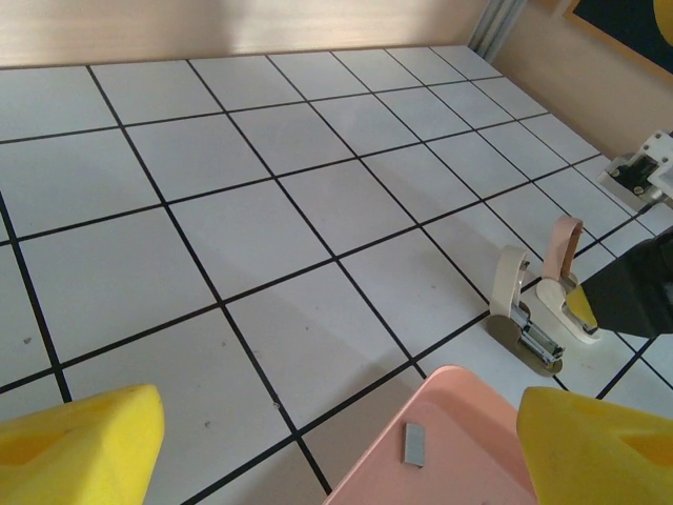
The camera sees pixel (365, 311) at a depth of 31 centimetres.
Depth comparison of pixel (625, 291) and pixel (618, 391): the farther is pixel (618, 391).
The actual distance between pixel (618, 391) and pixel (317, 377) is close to 25 centimetres.
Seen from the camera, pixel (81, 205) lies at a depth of 30 centimetres.
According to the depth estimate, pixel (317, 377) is 27 centimetres from the camera.
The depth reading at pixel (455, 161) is 48 centimetres.
